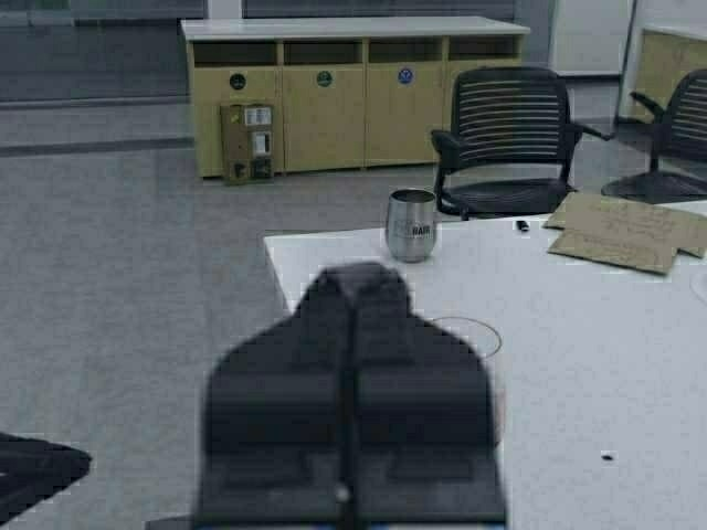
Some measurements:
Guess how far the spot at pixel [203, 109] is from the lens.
Roughly 3816 mm
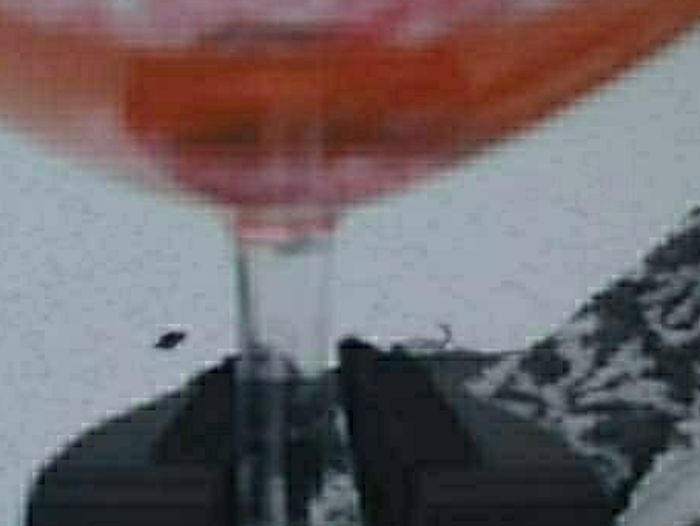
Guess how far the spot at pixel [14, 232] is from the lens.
Roughly 315 mm
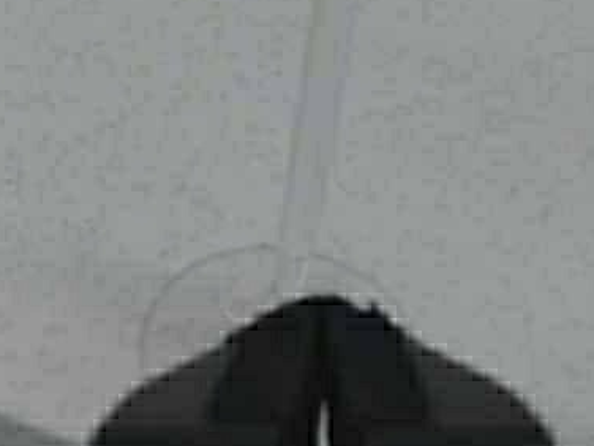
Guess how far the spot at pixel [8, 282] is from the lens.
Roughly 263 mm
